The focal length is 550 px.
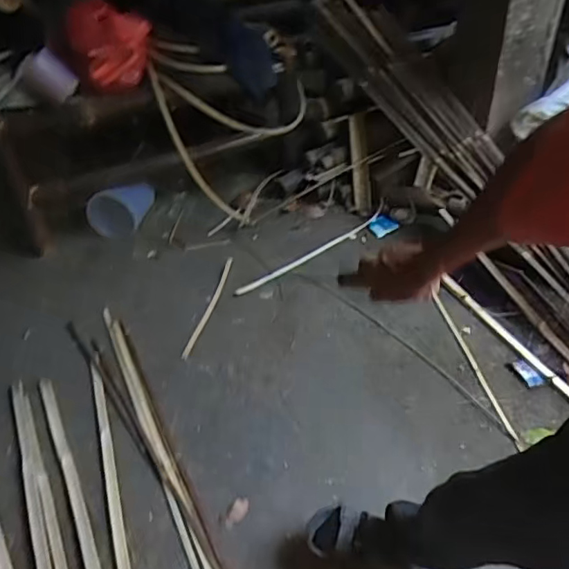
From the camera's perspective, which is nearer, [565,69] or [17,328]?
[17,328]

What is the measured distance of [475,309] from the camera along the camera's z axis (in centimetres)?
149.6

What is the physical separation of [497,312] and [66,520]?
3.819ft

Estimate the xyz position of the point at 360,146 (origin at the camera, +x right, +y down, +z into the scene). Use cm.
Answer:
(24.8, -44.3, 178.7)

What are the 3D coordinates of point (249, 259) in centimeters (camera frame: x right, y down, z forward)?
(-10.5, -7.6, 166.9)

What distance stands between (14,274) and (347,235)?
1.06 m

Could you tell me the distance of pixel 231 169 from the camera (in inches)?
75.78

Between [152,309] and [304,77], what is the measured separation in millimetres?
950

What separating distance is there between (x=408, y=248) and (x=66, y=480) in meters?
0.98

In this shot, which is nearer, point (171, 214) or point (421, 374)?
point (421, 374)

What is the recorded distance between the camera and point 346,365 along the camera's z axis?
4.512 ft

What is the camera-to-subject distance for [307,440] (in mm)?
1220

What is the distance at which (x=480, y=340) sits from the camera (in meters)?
1.43

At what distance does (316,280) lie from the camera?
165.0 cm

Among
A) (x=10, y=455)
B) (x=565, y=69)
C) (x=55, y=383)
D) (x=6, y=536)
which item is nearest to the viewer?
(x=6, y=536)

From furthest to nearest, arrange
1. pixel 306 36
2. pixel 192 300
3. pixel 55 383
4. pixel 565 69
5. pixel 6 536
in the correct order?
pixel 306 36, pixel 565 69, pixel 192 300, pixel 55 383, pixel 6 536

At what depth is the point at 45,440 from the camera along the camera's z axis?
1.27m

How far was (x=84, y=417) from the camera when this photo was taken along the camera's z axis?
4.370 feet

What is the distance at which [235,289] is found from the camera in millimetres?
1592

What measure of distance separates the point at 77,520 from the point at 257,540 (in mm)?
385

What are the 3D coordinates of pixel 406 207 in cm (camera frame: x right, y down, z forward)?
(40.1, -25.2, 180.3)

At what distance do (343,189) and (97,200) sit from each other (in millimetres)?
792

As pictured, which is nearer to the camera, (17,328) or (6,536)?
(6,536)
